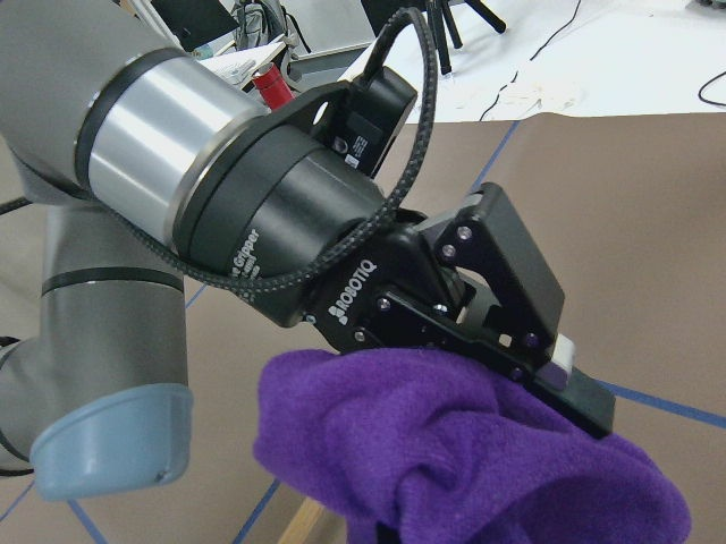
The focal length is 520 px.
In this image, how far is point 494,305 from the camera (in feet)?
0.615

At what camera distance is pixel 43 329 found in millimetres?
255

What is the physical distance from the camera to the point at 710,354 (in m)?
0.456

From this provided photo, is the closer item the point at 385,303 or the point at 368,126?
the point at 385,303

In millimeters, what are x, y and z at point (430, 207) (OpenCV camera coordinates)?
(98, -92, 776)

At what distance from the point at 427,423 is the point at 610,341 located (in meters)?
0.415

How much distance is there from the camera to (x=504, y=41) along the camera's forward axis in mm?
1232

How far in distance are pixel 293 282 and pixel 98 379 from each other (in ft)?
0.404

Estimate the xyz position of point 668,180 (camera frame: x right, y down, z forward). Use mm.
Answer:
(351, -103, 603)

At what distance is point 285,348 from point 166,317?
1.491 feet

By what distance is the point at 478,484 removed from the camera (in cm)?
14.8

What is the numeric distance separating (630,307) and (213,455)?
50.7cm

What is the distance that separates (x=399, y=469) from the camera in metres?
0.146

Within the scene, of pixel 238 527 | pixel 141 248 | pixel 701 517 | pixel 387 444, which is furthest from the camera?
pixel 238 527

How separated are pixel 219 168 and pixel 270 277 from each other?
0.043 m

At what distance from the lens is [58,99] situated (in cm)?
18.9

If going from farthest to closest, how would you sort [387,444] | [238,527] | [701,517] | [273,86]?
1. [273,86]
2. [238,527]
3. [701,517]
4. [387,444]

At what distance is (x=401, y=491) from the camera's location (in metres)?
0.146

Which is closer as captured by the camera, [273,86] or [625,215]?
[625,215]

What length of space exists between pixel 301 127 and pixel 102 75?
7.4cm

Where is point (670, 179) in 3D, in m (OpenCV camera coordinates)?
(0.353, -0.105, 0.603)

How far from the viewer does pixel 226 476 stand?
2.025 feet

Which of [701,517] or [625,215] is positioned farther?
[625,215]
